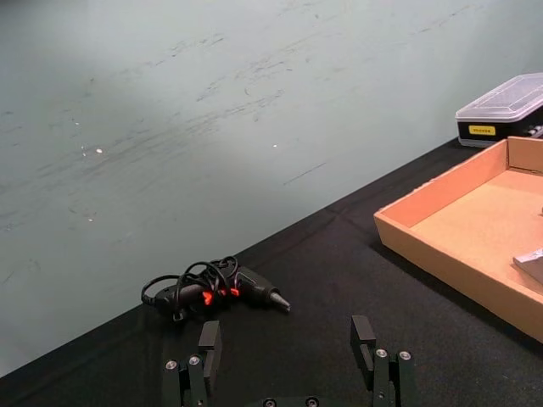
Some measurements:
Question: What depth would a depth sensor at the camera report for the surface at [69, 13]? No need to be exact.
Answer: 0.55m.

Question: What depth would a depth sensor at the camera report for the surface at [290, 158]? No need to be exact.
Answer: 0.75m.

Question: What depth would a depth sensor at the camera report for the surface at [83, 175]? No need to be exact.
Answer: 0.63m.

